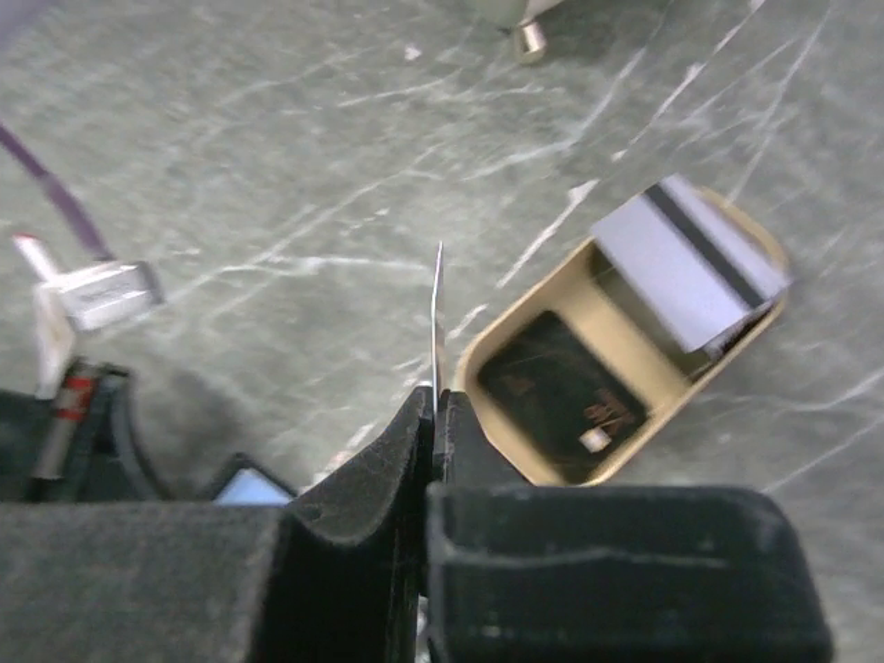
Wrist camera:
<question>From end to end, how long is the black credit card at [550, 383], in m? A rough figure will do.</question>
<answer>About 0.09 metres</answer>
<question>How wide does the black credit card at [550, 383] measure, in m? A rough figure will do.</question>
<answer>About 0.06 metres</answer>
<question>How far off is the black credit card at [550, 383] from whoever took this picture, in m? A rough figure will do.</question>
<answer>About 0.35 metres</answer>
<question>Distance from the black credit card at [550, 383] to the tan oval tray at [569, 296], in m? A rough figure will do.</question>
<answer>About 0.06 metres</answer>
